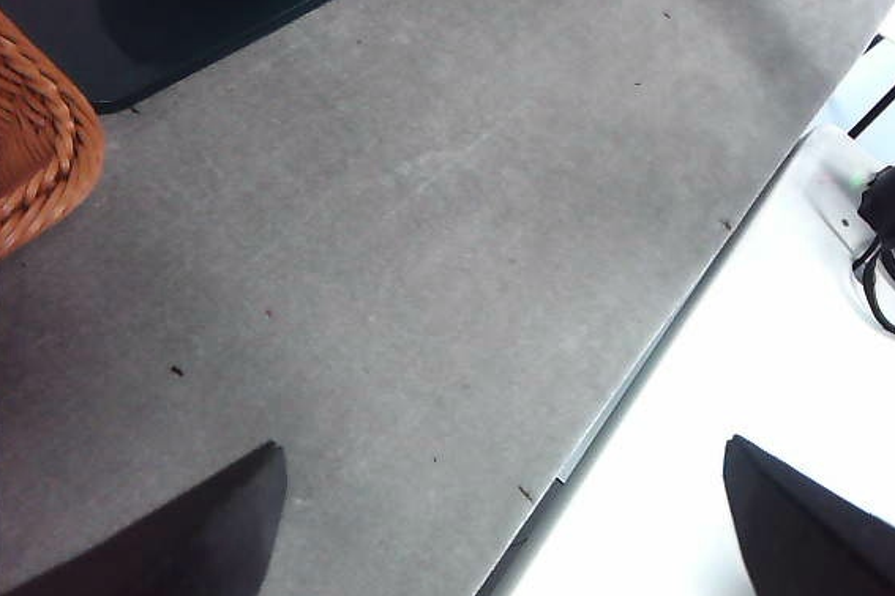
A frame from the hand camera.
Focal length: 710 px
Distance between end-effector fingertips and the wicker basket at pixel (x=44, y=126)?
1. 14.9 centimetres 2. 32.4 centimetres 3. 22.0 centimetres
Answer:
3.
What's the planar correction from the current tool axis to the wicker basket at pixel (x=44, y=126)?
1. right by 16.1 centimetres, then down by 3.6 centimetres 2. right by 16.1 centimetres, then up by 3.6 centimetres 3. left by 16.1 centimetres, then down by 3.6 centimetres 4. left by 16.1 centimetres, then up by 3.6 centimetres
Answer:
4.
